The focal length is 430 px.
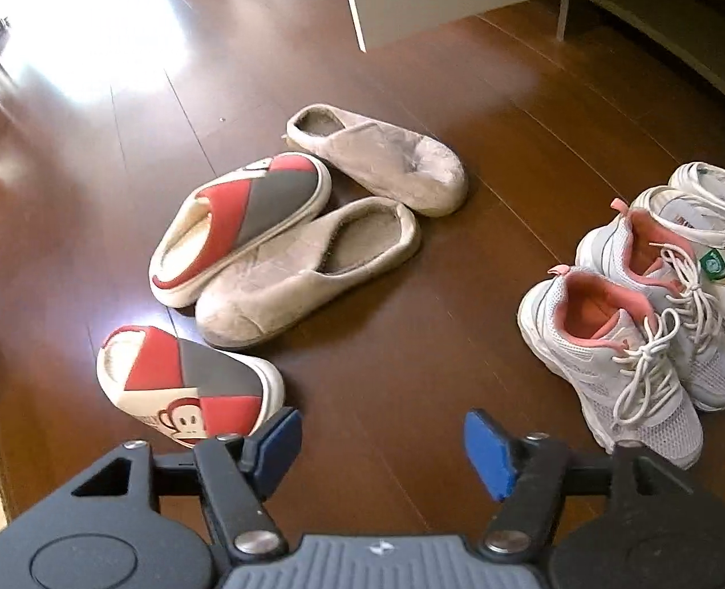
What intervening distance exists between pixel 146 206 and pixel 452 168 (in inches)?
18.48

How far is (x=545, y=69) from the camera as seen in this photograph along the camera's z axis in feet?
1.936

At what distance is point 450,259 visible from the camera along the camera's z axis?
0.478m

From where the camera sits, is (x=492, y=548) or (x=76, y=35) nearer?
(x=492, y=548)

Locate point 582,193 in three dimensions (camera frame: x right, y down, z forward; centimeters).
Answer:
(27.6, -13.3, 48.3)

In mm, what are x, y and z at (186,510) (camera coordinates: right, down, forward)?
(-202, 238, 408)

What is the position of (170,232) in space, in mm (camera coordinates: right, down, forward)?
(-250, -83, 516)

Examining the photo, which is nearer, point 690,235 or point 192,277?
point 690,235

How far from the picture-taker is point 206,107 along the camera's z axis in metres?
0.692

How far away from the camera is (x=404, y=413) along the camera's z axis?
0.417 metres

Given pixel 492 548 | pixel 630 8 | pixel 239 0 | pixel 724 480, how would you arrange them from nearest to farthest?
pixel 492 548
pixel 724 480
pixel 630 8
pixel 239 0

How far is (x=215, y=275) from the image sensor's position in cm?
49.1

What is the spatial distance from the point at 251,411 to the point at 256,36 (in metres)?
0.777

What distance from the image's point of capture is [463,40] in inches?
25.52

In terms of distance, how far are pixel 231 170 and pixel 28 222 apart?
1.712 feet

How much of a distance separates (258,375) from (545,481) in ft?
1.226

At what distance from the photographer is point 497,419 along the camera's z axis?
39.7cm

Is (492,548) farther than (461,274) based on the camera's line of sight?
No

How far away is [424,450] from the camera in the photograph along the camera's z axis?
0.398 m

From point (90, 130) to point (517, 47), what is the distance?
88.9 cm

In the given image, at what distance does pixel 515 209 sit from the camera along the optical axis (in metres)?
0.490

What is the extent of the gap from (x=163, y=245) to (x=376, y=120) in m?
0.328

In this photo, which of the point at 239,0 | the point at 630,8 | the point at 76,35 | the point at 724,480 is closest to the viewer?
the point at 724,480
